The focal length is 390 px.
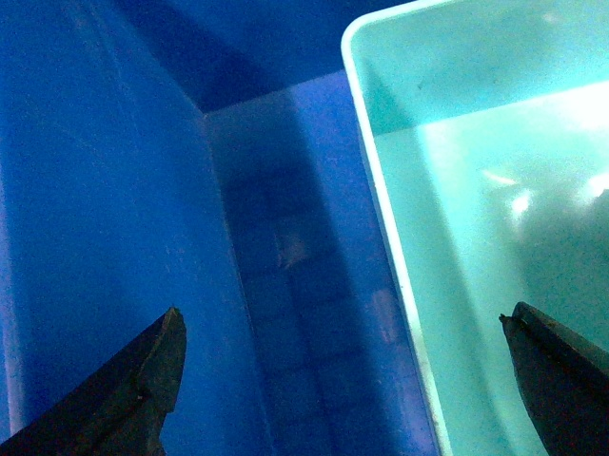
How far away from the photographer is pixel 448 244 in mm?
228

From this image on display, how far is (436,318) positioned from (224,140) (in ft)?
0.593

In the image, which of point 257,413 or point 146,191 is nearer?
point 146,191

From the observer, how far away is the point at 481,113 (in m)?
0.240

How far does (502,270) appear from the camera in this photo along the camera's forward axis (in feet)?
0.734

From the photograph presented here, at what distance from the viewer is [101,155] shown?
14.9 cm

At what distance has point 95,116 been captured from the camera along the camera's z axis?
0.505 ft

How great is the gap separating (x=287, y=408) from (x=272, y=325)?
5.0 centimetres

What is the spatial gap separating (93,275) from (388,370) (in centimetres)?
16.8

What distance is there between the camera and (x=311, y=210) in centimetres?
25.0

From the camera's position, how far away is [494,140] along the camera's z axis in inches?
9.33

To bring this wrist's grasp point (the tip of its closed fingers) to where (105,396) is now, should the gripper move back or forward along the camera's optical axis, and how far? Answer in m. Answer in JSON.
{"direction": "back", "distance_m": 0.031}

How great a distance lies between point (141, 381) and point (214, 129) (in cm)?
22.0

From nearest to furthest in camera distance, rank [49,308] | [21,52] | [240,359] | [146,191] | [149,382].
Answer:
[149,382] → [49,308] → [21,52] → [146,191] → [240,359]

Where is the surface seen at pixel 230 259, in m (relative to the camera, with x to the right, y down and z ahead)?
(-0.052, 0.014, 0.245)

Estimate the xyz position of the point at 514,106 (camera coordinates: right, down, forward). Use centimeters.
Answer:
(12.7, -8.2, 23.9)

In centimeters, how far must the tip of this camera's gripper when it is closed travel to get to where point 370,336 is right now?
13.8

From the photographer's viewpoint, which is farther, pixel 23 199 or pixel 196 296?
pixel 196 296

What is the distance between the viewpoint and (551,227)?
0.739 ft

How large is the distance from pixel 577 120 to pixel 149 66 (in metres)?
0.254

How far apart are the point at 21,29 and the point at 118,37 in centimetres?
6.5

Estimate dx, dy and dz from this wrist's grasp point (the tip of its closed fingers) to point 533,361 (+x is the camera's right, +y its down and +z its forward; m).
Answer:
(0.044, 0.007, -0.009)

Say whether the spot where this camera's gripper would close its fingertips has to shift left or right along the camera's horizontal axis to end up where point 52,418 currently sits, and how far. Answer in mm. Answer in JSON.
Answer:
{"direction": "left", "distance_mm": 53}

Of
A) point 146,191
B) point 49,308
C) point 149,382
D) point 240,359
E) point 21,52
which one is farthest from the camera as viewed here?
point 240,359

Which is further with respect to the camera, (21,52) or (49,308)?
(21,52)

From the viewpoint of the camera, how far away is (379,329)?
0.756ft

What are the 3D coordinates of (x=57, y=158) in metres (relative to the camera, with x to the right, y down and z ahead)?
(-0.084, -0.026, 0.126)
